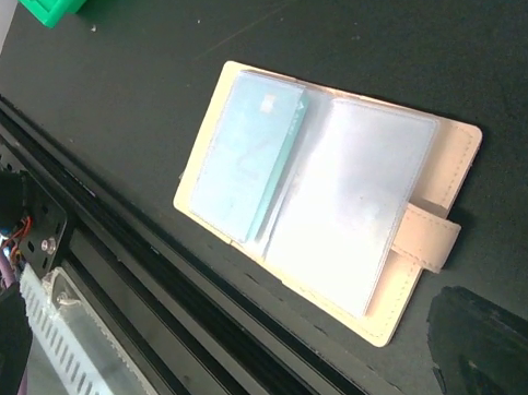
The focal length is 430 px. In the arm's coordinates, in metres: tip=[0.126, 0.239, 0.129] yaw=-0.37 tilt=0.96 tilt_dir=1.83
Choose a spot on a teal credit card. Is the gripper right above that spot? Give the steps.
Teal credit card: at (258, 127)
Spot straight below the gripper: (409, 295)
Error right in the picture ≈ -0.073 m
Error up in the picture ≈ 0.093 m
Picture right, in the arm's axes = (cos(yaw), sin(yaw)) = (cos(-0.37), sin(-0.37)) = (0.932, -0.362)
Picture up, in the arm's axes = (-sin(yaw), cos(yaw)) = (0.362, 0.932)
Move = error right × picture right + error up × picture up = -0.073 × (0.932, -0.362) + 0.093 × (0.362, 0.932) = (-0.034, 0.113) m
New position = tip + move = (0.126, 0.239) + (-0.034, 0.113) = (0.092, 0.352) m
Distance to move = √((-0.034)² + 0.113²) = 0.118 m
Lined up (within 0.02 m)? 0.118 ≥ 0.02, so no
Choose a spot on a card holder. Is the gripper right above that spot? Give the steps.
Card holder: at (425, 237)
Spot straight below the gripper: (409, 295)
Error right in the picture ≈ 0.012 m
Error up in the picture ≈ 0.023 m
Picture right, in the arm's axes = (cos(yaw), sin(yaw)) = (cos(-0.37), sin(-0.37)) = (0.932, -0.362)
Picture up, in the arm's axes = (-sin(yaw), cos(yaw)) = (0.362, 0.932)
Move = error right × picture right + error up × picture up = 0.012 × (0.932, -0.362) + 0.023 × (0.362, 0.932) = (0.020, 0.017) m
New position = tip + move = (0.126, 0.239) + (0.020, 0.017) = (0.146, 0.256) m
Distance to move = √(0.020² + 0.017²) = 0.026 m
Lined up (within 0.02 m)? 0.026 ≥ 0.02, so no
